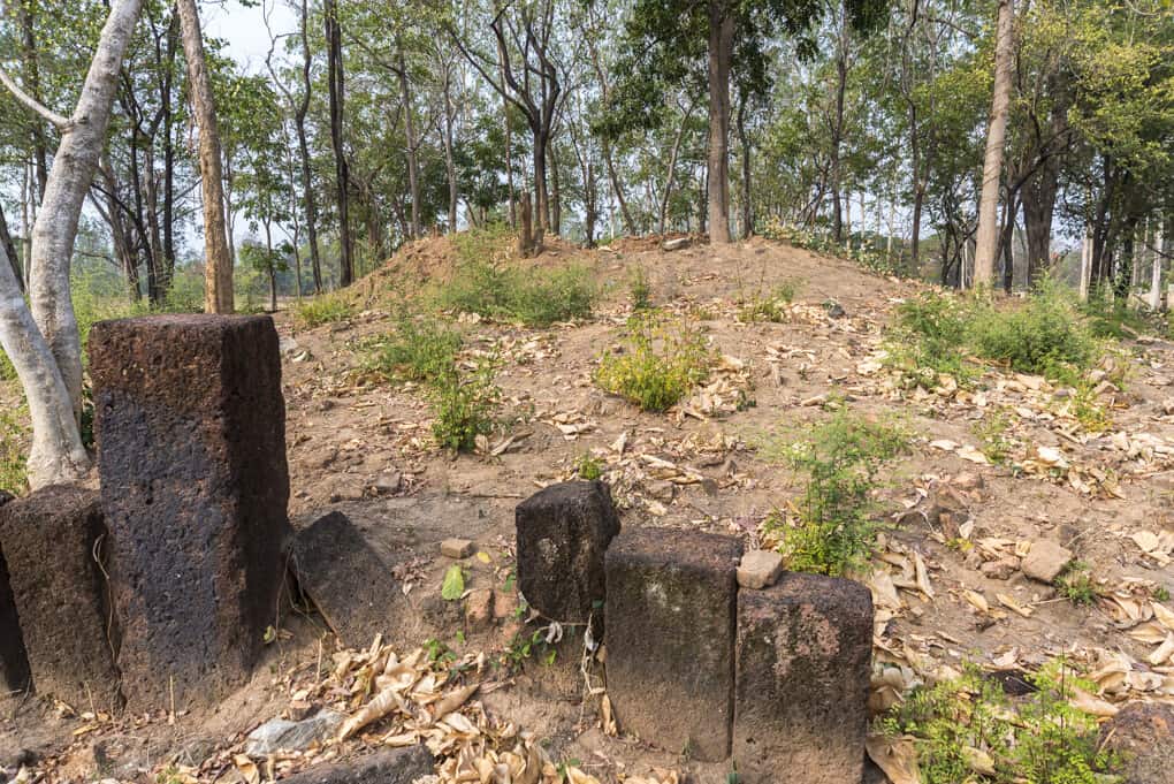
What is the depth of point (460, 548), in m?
3.066
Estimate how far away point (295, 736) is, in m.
2.494
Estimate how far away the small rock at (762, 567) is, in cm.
222.5
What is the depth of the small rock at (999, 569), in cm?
333.6
